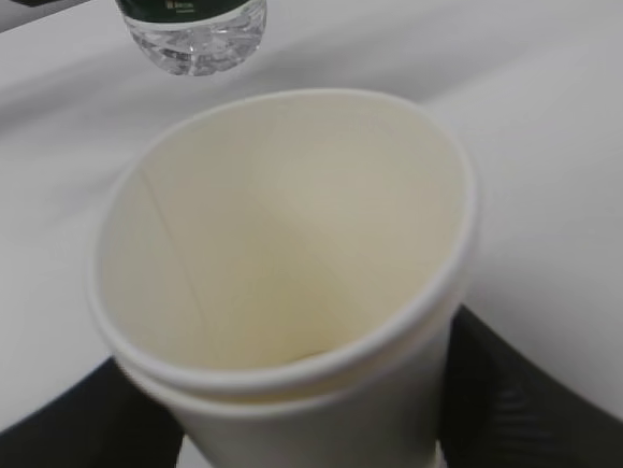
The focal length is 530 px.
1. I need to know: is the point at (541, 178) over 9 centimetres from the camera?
Yes.
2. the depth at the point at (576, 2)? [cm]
32.2 centimetres.
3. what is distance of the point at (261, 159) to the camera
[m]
0.123 metres.
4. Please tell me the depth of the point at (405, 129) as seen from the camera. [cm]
10.5 centimetres.
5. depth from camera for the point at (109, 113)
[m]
0.363 metres.
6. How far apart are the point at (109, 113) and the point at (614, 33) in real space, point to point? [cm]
31.4 centimetres.
